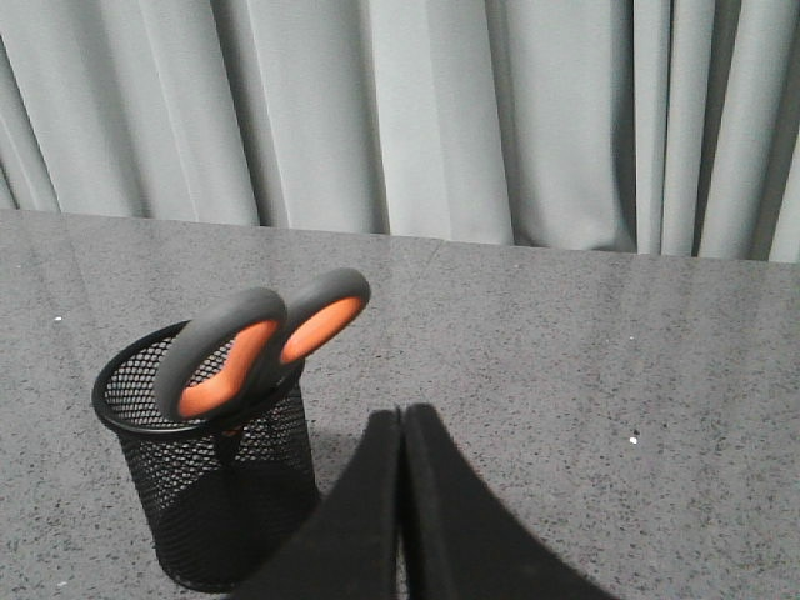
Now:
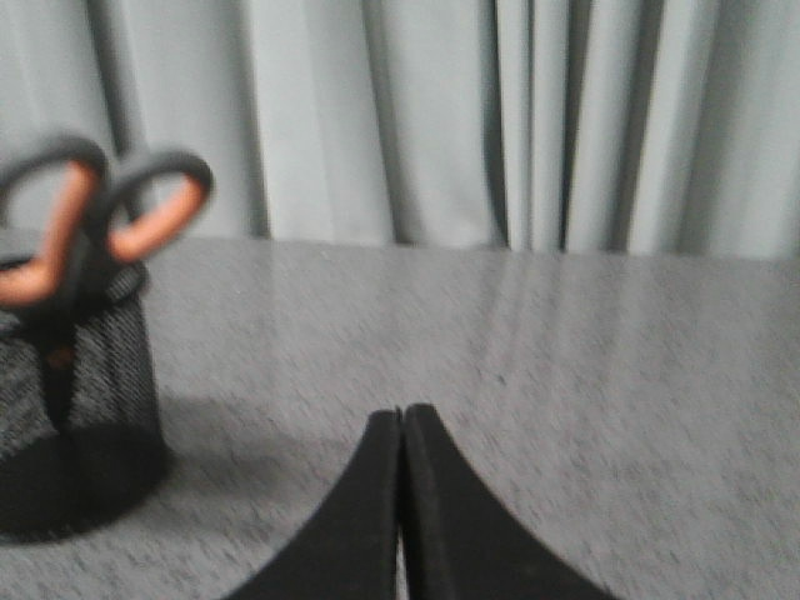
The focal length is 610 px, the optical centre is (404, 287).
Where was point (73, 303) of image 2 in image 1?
[249, 400]
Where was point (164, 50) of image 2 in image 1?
[290, 57]
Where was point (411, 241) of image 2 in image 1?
[531, 238]
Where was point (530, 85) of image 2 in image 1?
[669, 80]
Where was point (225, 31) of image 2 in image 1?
[347, 33]
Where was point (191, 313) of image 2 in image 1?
hidden
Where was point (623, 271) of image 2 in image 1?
[765, 287]
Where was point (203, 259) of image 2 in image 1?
[329, 262]
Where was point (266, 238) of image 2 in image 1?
[386, 235]
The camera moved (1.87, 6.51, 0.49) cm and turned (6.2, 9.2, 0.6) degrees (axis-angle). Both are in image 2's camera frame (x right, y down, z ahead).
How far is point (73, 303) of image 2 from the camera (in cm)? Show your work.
In image 1: (249, 400)
Lens distortion: small
Without the rotation = (249, 400) rotated by (-6.2, -9.2, -0.6) degrees = (135, 481)
Disparity in y = 481 - 303 = 178 px
Pixels from centre = 481 - 287 = 194 px
Depth = (focal length * move down - pixels from centre * move ahead) / disparity = (610 * 6.51 - 194 * 0.49) / 178 = (3971.1 - 95.06) / 178 = 3876.04 / 178 = 21.8 cm
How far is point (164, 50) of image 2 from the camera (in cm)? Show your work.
In image 1: (290, 57)
Lens distortion: small
Without the rotation = (290, 57) rotated by (-6.2, -9.2, -0.6) degrees = (188, 123)
Disparity in y = 123 - 50 = 73 px
Pixels from centre = 123 - 287 = -164 px
Depth = (focal length * move down - pixels from centre * move ahead) / disparity = (610 * 6.51 - (-164) * 0.49) / 73 = (3971.1 - (-80.36)) / 73 = 4051.46 / 73 = 55.5 cm
